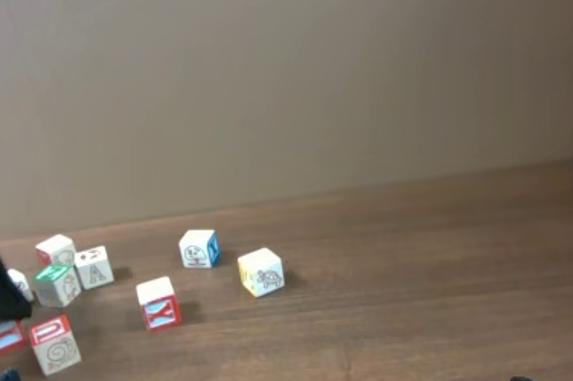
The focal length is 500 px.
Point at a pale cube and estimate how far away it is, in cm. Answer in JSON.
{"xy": [92, 264], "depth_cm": 49.6}
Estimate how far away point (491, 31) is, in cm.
56.4
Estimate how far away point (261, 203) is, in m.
0.644
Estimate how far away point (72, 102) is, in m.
0.578
